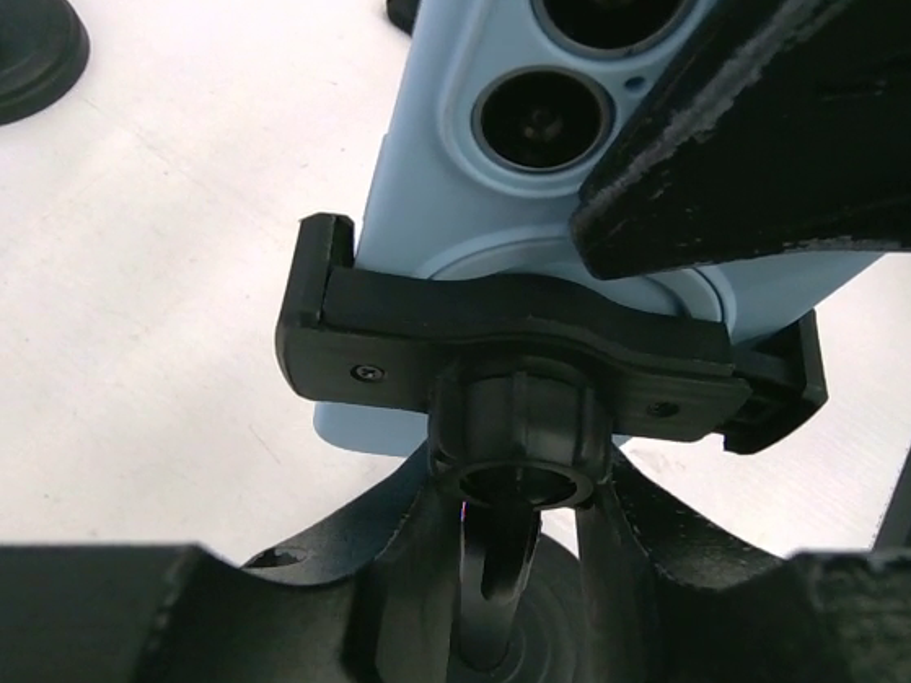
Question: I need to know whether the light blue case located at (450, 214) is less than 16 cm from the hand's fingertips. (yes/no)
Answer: yes

